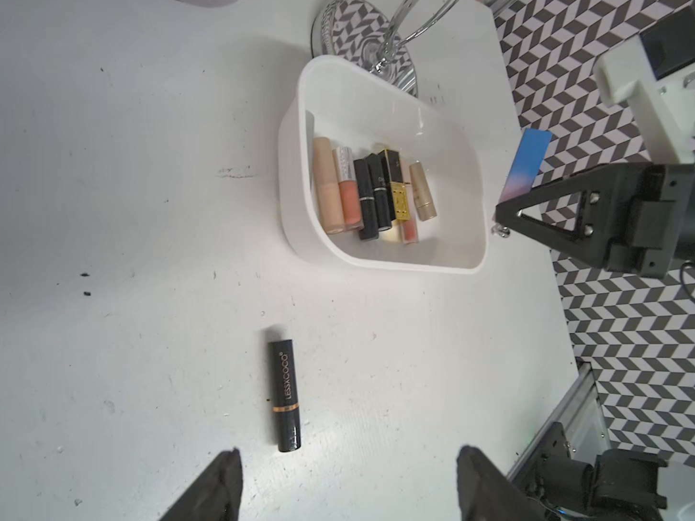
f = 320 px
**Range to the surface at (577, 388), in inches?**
approx. 25.5 inches

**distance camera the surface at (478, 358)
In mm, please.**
approx. 454 millimeters

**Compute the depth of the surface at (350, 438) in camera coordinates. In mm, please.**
approx. 298 millimeters

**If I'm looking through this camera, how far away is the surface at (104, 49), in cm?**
approx. 22.7 centimeters

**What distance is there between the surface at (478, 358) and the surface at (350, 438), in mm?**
approx. 240 millimeters

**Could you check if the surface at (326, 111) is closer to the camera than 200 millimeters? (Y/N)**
N

